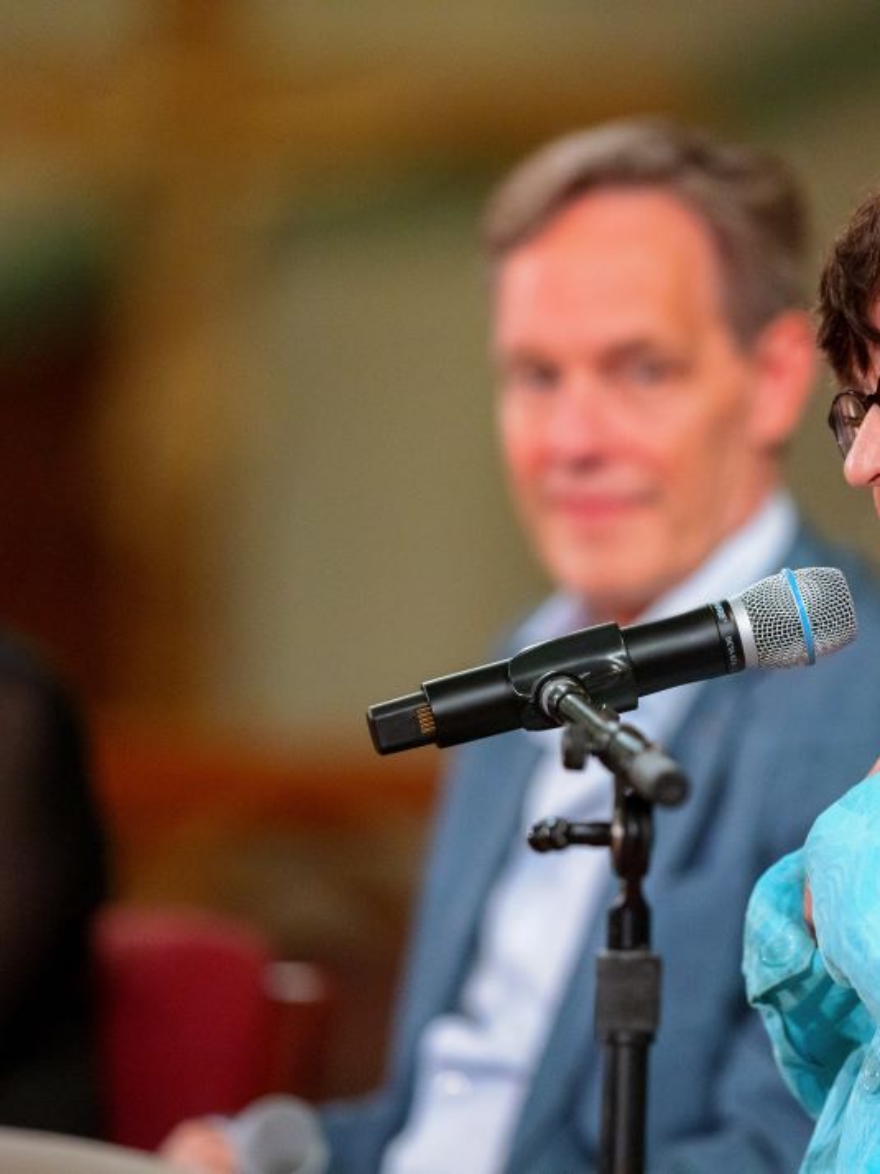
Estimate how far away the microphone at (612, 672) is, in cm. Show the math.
Opposite edges: (367, 728), (850, 604)
Actual size across the line of sight: about 26.0 cm
Size in the image = sqrt((850 - 367)^2 + (728 - 604)^2) = 499 px
Focal length: about 9300 px
Distance from the camera = focal length * actual size / size in the image = 9300 * 26.0 / 499 = 484.6 cm
